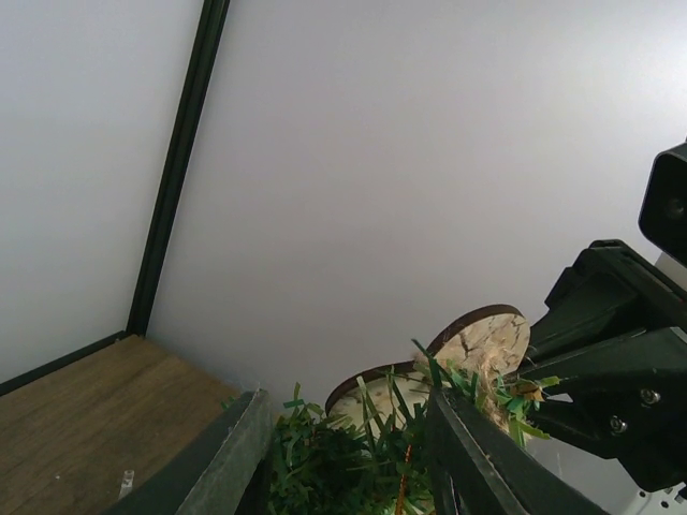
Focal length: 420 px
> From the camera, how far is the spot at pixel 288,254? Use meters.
around 0.778 m
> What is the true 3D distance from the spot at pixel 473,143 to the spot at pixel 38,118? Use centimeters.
around 60.3 cm
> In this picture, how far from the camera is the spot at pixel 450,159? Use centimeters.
around 66.7 cm
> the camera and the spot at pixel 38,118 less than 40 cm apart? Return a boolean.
false
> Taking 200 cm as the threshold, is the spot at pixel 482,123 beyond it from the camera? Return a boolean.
false
